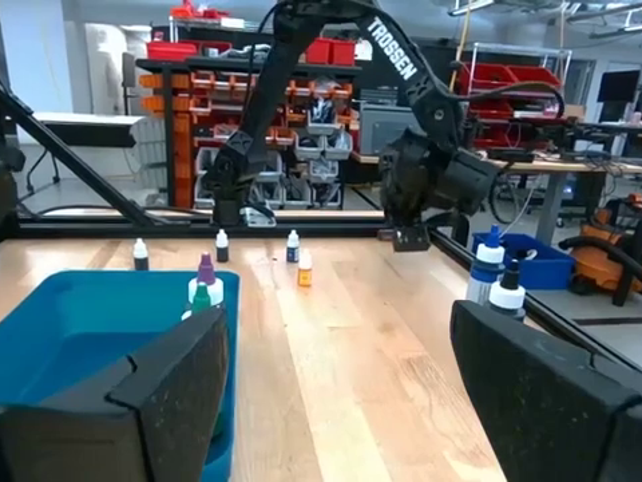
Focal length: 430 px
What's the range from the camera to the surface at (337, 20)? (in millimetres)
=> 598 millimetres
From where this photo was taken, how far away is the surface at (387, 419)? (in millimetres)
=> 351 millimetres
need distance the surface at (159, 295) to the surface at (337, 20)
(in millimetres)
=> 437 millimetres
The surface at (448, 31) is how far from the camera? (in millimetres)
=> 4399 millimetres
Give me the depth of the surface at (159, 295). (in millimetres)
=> 434 millimetres
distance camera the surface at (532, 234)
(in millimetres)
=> 3319 millimetres
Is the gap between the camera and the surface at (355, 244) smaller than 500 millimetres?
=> no
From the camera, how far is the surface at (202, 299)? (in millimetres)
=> 293 millimetres
